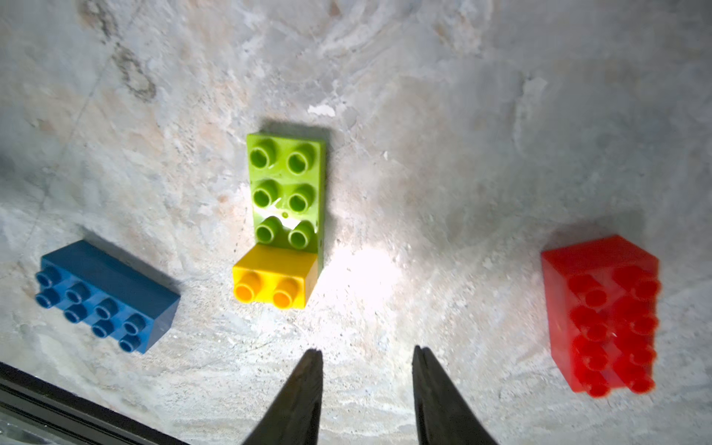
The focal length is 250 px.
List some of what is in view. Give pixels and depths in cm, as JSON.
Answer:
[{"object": "lime green brick", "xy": [286, 184], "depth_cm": 10.8}, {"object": "yellow brick", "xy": [275, 277], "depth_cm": 10.5}]

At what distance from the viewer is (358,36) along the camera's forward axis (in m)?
0.09

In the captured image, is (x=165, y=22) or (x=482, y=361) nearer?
(x=165, y=22)

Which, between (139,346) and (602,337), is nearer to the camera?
(602,337)

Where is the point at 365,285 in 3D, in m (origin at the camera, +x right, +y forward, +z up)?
(0.003, 0.135, -0.033)

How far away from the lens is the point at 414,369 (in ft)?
0.32

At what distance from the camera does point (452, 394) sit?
0.233 ft

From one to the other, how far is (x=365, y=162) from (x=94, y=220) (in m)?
0.15

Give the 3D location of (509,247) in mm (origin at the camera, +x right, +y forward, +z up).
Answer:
(69, 116, -12)

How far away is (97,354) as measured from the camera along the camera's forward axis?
18.2 cm

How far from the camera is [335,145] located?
0.11m

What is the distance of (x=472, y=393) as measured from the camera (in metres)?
0.15

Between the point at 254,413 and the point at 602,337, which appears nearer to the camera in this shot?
the point at 602,337

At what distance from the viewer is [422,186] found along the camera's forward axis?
0.11 meters

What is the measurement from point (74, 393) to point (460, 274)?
0.31 meters

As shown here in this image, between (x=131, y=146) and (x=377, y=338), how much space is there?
0.16 m

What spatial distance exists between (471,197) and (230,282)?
0.443ft

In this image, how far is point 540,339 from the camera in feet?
0.43
